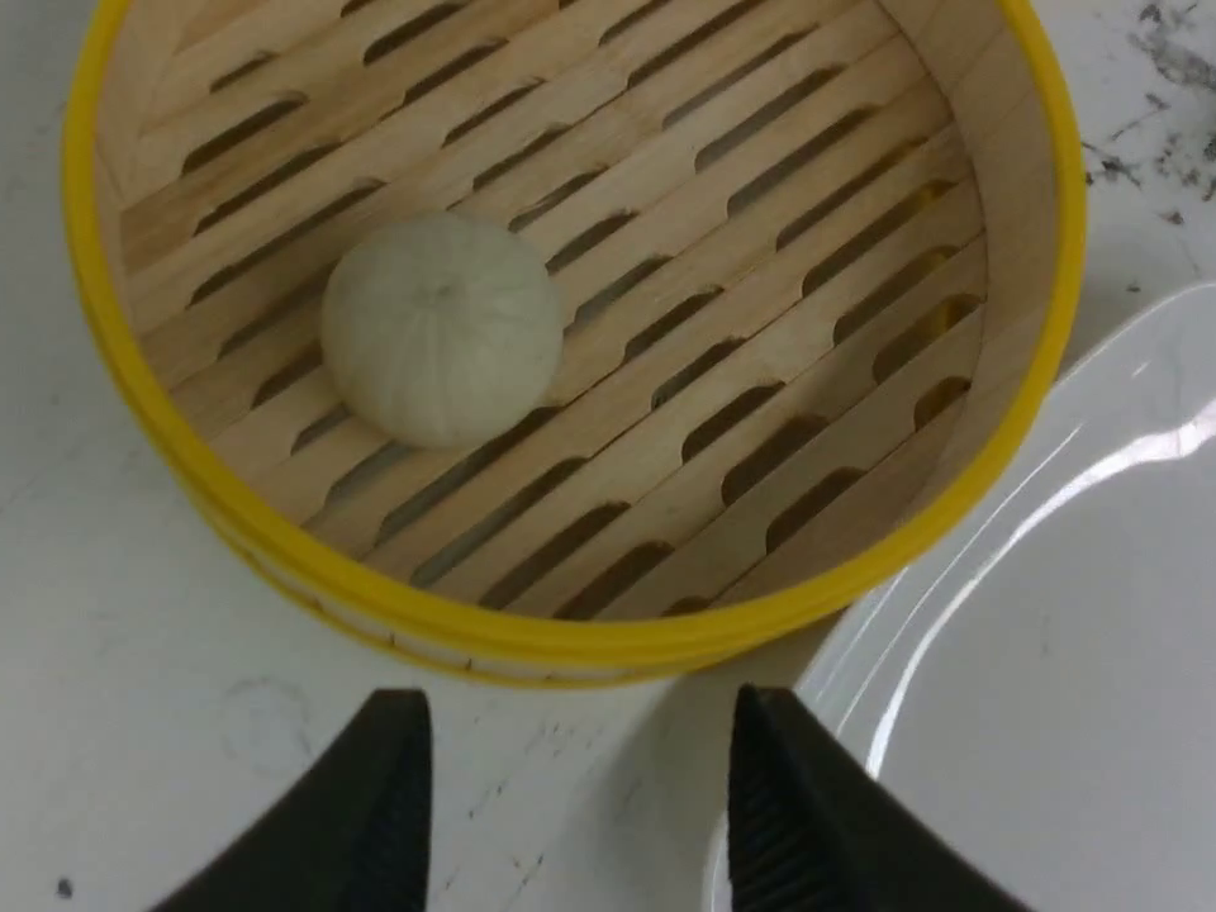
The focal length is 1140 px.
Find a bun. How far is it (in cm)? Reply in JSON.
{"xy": [442, 327], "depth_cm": 23.7}
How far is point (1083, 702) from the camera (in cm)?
29.0
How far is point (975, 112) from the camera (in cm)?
29.2
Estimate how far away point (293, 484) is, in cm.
25.6
